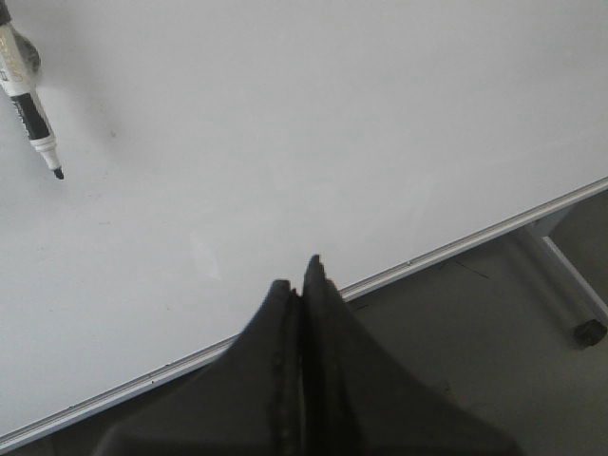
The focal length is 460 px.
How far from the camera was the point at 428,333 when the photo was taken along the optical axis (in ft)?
3.82

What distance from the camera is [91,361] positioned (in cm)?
39.8

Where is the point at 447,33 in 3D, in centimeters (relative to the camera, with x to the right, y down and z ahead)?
(12.3, -14.8, 40.2)

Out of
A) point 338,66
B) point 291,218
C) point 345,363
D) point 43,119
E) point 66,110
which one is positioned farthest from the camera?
point 291,218

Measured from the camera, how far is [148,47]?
0.32m

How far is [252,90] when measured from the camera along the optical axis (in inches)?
14.15

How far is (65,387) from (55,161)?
0.21m

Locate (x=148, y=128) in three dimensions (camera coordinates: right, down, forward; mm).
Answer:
(-114, -57, 341)

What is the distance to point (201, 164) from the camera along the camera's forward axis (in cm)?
36.6

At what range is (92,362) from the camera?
398mm

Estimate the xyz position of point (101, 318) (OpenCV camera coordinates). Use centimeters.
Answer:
(-16.7, 9.2, 38.5)

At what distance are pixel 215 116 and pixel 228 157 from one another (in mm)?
34

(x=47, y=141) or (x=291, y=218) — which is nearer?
(x=47, y=141)

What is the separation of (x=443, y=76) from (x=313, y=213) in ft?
0.55

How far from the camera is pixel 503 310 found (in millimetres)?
1212

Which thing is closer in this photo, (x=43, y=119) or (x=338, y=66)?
(x=43, y=119)

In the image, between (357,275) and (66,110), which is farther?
(357,275)

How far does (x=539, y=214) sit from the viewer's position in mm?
537

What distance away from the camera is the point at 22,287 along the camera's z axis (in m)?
0.35

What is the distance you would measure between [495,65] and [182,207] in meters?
0.31

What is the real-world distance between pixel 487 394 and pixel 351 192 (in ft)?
2.92

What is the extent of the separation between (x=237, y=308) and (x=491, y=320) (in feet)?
3.13

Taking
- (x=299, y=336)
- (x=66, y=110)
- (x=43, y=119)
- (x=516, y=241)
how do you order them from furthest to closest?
(x=516, y=241) > (x=66, y=110) > (x=43, y=119) > (x=299, y=336)
